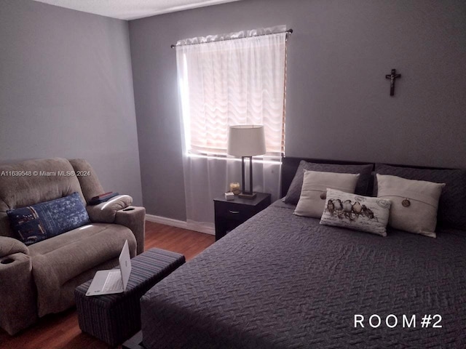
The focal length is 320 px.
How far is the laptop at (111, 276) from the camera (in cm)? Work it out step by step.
Edges: (129, 248), (85, 295)
Real span ≈ 40.9 cm
Span in the image = √((129 - 85)² + (295 - 248)²) = 64 px
Distance = focal length · real span / span in the image = 320 · 40.9 / 64 = 204.5 cm
